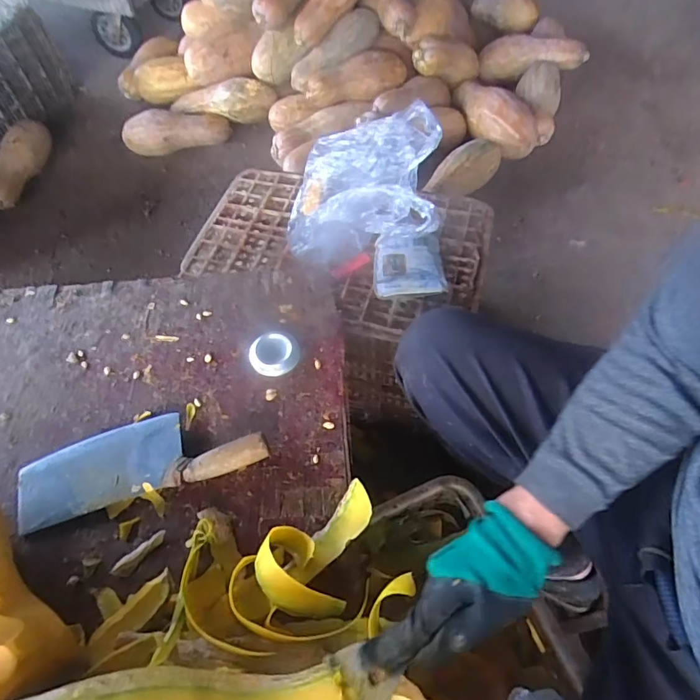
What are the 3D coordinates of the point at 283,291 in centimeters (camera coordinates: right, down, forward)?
(-9.7, -8.5, 68.2)

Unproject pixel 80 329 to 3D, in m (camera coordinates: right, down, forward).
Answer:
(-0.371, -0.029, 0.649)

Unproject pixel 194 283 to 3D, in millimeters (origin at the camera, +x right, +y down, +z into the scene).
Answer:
(-227, -96, 686)

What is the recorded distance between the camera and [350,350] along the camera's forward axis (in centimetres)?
79.7

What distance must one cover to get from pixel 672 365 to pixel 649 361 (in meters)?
0.016

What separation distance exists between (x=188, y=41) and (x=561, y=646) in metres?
2.074

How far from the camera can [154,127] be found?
56.77 inches

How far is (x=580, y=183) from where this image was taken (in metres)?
1.314

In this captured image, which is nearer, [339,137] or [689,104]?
[339,137]

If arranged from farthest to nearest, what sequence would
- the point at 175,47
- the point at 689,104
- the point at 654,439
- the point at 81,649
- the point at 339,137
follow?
1. the point at 175,47
2. the point at 689,104
3. the point at 339,137
4. the point at 81,649
5. the point at 654,439

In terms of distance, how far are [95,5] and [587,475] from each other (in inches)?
90.59

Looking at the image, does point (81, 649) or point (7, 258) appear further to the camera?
point (7, 258)

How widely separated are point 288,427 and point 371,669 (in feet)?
0.863

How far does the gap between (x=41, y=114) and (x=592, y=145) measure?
5.742ft

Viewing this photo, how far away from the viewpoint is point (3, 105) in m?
1.426

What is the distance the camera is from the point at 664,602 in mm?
361

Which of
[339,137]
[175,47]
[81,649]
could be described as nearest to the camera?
[81,649]

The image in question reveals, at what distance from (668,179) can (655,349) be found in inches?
51.24

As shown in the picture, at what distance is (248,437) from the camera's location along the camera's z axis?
530 millimetres

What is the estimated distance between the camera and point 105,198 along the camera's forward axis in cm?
135.6

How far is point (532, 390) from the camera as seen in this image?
49.9 centimetres

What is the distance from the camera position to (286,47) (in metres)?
1.572

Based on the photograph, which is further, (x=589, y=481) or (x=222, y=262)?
(x=222, y=262)
